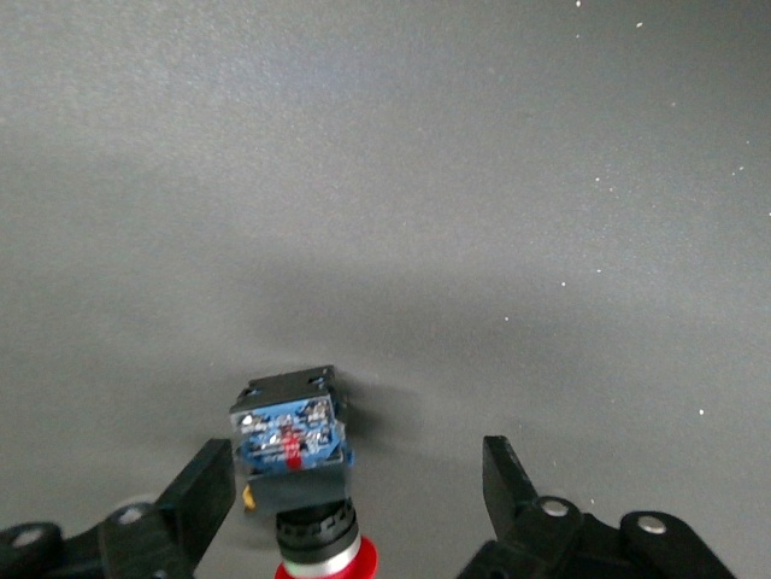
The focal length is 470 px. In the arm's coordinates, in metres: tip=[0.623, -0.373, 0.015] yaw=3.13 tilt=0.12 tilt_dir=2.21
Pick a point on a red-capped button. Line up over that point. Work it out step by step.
Red-capped button: pixel (301, 484)
Spot straight below the gripper: (359, 446)
Offset right in the picture ≈ -0.019 m
Offset up in the picture ≈ 0.006 m (as if seen from straight overhead; perspective puts the point's pixel below the landing spot)
Picture right, in the arm's axes = (cos(yaw), sin(yaw)) = (cos(3.13), sin(3.13)) = (-1.000, 0.012)
Picture up, in the arm's axes = (-sin(yaw), cos(yaw)) = (-0.012, -1.000)
Move = offset right × picture right + offset up × picture up = -0.019 × (-1.000, 0.012) + 0.006 × (-0.012, -1.000) = (0.019, -0.006) m
New position = tip + move = (0.623, -0.373) + (0.019, -0.006) = (0.642, -0.379) m
Length of the move = √(0.019² + (-0.006)²) = 0.01992 m
Lined up already (within 0.02 m)? 0.01992 < 0.02, so yes
